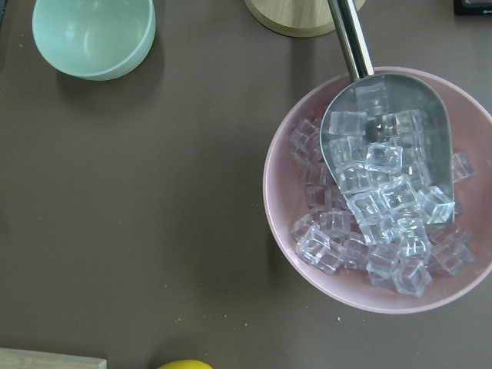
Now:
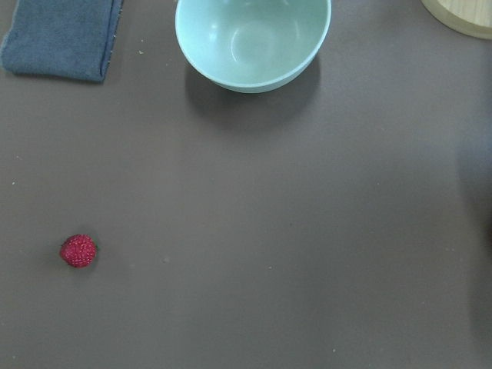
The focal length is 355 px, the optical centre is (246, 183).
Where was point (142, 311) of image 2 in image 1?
[20, 260]
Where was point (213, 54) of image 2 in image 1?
[73, 49]
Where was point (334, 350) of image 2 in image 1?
[166, 285]
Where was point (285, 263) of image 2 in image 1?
[132, 219]
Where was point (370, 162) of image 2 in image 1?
[200, 137]
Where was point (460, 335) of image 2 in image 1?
[260, 270]
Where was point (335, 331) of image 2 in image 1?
[168, 271]
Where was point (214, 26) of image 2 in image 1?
[70, 25]
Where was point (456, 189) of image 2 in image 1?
[262, 158]
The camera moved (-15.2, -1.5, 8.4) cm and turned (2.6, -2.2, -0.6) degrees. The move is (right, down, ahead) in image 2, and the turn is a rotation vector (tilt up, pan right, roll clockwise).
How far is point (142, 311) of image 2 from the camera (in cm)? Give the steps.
In image 1: (20, 260)
Lens distortion: small
With the camera's turn undone = (20, 260) rotated by (-2.6, 2.2, 0.6) degrees = (36, 273)
Disparity in x = 36 - 142 = -106 px
Pixels from centre = 36 - 246 = -210 px
Depth = (focal length × move right - pixels from centre × move ahead) / disparity = (355 × (-15.2) - (-210) × 8.4) / (-106) = (-5396 - (-1764)) / (-106) = -3632 / (-106) = 34.3 cm
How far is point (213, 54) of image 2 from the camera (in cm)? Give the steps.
In image 1: (73, 49)
Lens distortion: small
With the camera's turn undone = (73, 49) rotated by (-2.6, 2.2, 0.6) degrees = (93, 68)
Disparity in x = 93 - 213 = -120 px
Pixels from centre = 93 - 246 = -153 px
Depth = (focal length × move right - pixels from centre × move ahead) / disparity = (355 × (-15.2) - (-153) × 8.4) / (-120) = (-5396 - (-1285.2)) / (-120) = -4110.8 / (-120) = 34.3 cm
